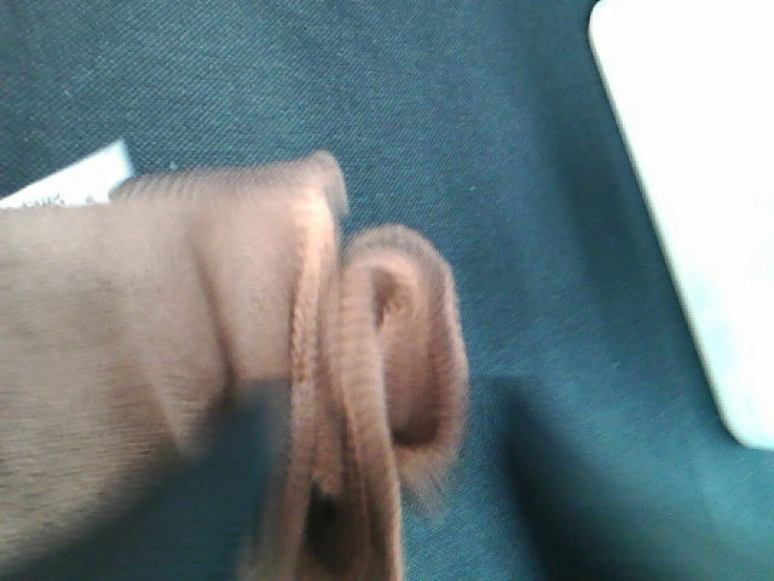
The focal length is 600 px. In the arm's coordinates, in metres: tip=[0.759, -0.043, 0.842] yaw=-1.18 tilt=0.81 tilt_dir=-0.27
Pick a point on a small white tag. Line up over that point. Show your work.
Small white tag: at (85, 182)
Where the gripper would land: (211, 415)
Error right in the picture: about -0.048 m
Error up in the picture: about 0.075 m
Picture right, in the arm's axes = (cos(yaw), sin(yaw)) = (cos(-1.18), sin(-1.18)) = (0.381, -0.925)
Picture up, in the arm's axes = (-sin(yaw), cos(yaw)) = (0.925, 0.381)
Move = error right * picture right + error up * picture up = -0.048 * (0.381, -0.925) + 0.075 * (0.925, 0.381) = (0.051, 0.073) m
New position = tip + move = (0.759, -0.043) + (0.051, 0.073) = (0.810, 0.030) m
Distance to move = sqrt(0.051^2 + 0.073^2) = 0.089 m
Lined up before moving (within 0.02 m)? 0.089 >= 0.02, so no
